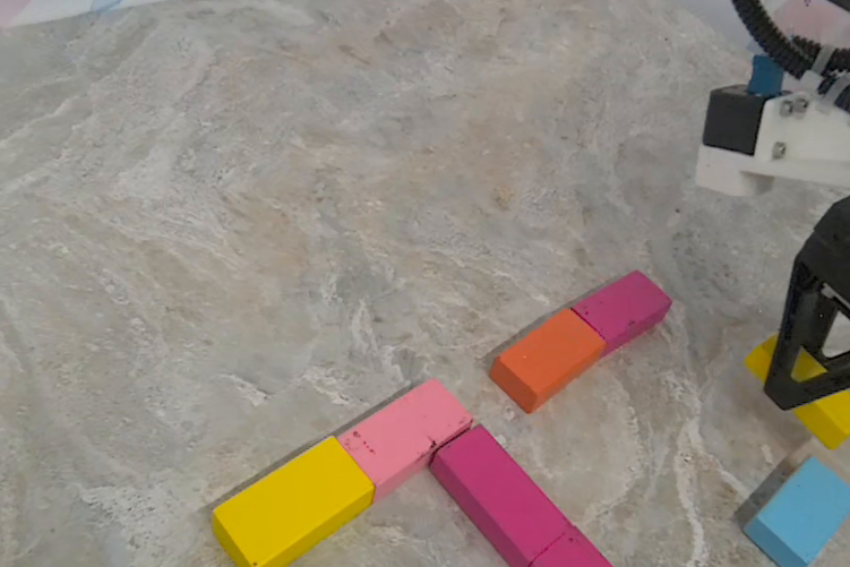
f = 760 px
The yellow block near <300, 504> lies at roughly 30.8cm from the camera.
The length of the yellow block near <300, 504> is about 6.2cm.
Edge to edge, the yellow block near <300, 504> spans 3.3cm.
